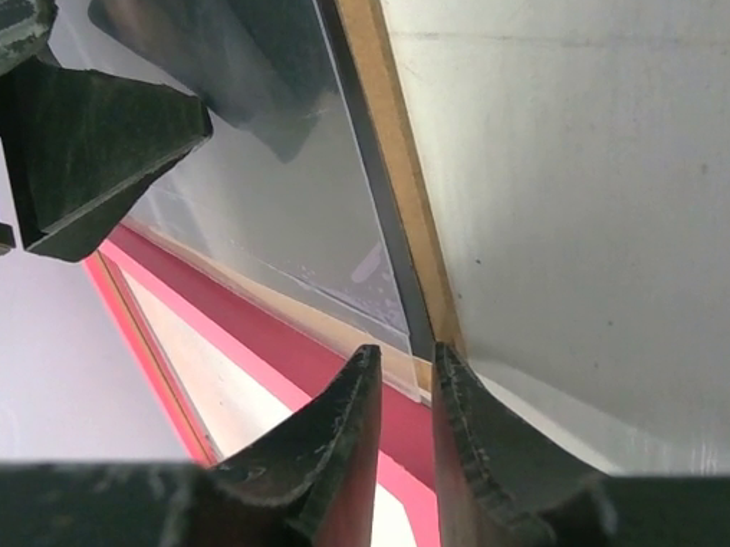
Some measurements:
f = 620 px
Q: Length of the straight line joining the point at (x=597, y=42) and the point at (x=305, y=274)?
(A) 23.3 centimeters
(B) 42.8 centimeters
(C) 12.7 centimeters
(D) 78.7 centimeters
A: C
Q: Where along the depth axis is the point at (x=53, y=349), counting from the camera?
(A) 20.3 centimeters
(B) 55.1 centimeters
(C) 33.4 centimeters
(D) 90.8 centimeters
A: B
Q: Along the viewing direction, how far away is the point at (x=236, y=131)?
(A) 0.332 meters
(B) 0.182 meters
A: B
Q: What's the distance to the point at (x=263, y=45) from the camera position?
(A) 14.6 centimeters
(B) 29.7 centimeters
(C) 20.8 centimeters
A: A
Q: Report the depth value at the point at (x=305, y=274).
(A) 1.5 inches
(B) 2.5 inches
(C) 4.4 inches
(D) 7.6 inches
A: D
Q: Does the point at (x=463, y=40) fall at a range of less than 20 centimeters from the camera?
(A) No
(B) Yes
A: B
